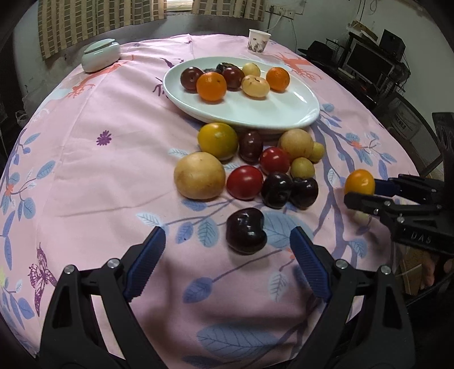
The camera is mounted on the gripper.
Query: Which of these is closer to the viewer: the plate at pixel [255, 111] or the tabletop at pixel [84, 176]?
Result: The tabletop sits closer.
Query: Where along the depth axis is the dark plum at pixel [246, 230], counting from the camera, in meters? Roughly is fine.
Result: 0.12 meters or so.
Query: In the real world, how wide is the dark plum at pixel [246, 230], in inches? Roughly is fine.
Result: Something like 1 inch.
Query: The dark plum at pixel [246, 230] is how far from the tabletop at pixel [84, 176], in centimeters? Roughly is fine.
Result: Somewhere around 19 centimeters.
